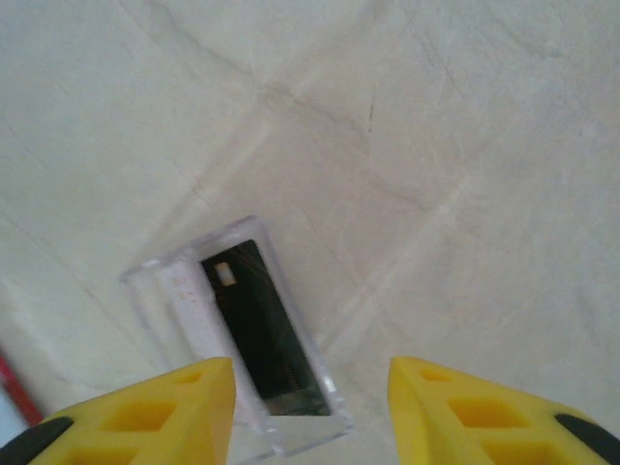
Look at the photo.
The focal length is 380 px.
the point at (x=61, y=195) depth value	20.7 cm
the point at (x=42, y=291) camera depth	20.5 cm
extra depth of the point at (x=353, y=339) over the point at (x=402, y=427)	14.7 cm
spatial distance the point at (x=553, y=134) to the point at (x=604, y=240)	7.9 cm
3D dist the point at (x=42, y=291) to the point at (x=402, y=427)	20.6 cm
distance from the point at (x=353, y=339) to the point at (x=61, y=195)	18.4 cm
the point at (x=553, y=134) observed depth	24.8 cm
